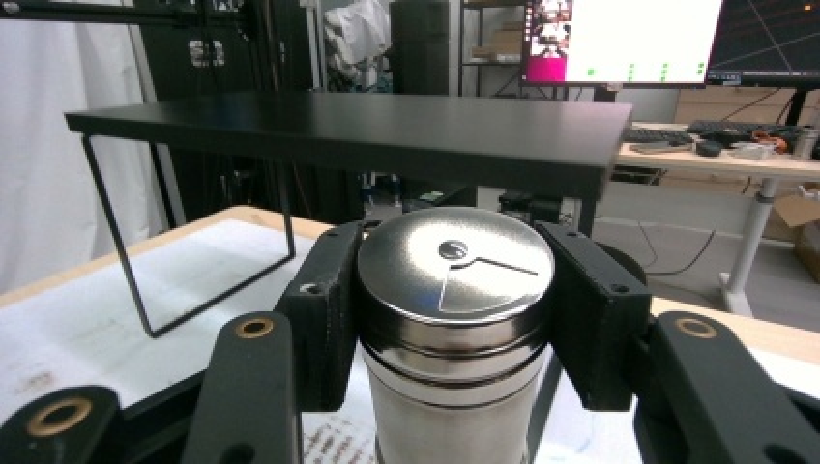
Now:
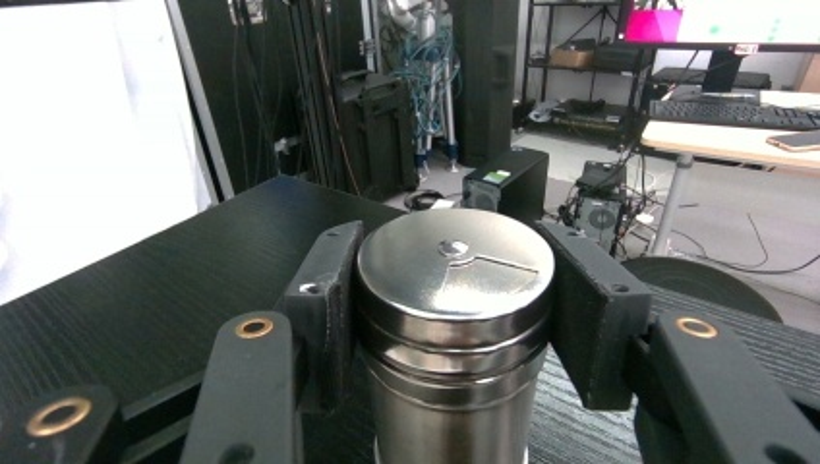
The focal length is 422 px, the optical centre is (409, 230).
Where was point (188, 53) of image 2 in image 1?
[150, 87]
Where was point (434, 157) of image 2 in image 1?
[378, 195]
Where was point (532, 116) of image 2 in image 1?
hidden
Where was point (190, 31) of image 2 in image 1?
[152, 69]
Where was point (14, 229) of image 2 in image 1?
out of view
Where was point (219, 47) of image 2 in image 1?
[179, 84]
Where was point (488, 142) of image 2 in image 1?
[427, 178]
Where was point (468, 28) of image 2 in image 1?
[406, 79]
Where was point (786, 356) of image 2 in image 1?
[508, 104]
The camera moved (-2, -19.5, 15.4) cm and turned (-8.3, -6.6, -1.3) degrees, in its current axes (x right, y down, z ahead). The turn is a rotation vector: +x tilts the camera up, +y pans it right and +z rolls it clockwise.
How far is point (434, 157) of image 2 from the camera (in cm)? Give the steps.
In image 1: (378, 195)
Lens distortion: small
Without the rotation = (378, 195) rotated by (8.3, 6.6, 1.3) degrees = (428, 132)
Shift in y = 132 - 157 = -25 px
Pixels from centre = 132 - 230 = -98 px
Depth = (focal length * move down - pixels from centre * move ahead) / shift = (422 * (-19.5) - (-98) * 15.4) / (-25) = (-8229 - (-1509.2)) / (-25) = -6719.8 / (-25) = 268.8 cm
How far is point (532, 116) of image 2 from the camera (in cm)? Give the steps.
In image 1: hidden, so can't triangulate
Depth by eye: about 289.8 cm
